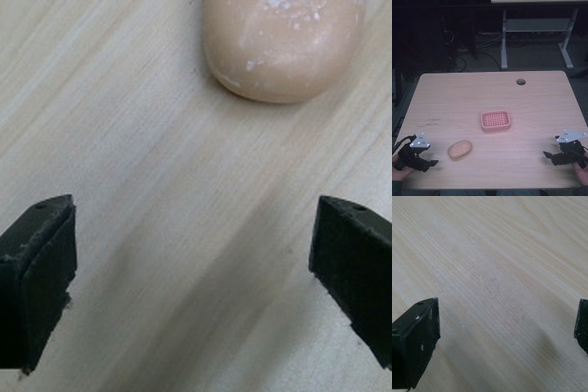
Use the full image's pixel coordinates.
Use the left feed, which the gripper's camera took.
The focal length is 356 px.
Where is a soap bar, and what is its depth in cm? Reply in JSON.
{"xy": [283, 45], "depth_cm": 11.7}
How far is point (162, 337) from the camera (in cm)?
12.2
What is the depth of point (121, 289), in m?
0.127
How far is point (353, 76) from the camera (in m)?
0.141
